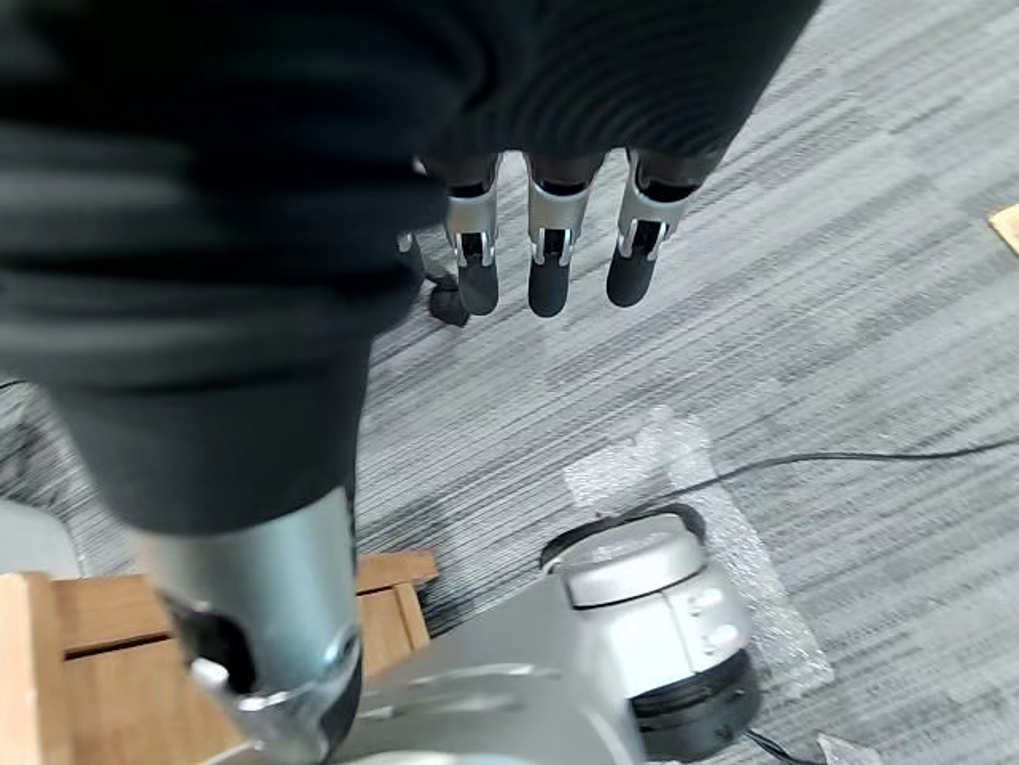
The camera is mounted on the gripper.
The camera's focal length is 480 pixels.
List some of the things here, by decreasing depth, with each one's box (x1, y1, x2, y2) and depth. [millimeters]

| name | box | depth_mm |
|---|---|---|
| small black object | [428, 276, 470, 328] | 693 |
| clear plastic sheet | [564, 406, 834, 698] | 609 |
| yellow wooden piece | [989, 204, 1019, 255] | 546 |
| yellow wooden piece | [393, 583, 430, 650] | 541 |
| yellow wooden piece | [358, 590, 412, 677] | 484 |
| yellow wooden piece | [65, 641, 242, 765] | 260 |
| yellow wooden piece | [54, 551, 438, 657] | 256 |
| wooden crate | [0, 553, 438, 765] | 245 |

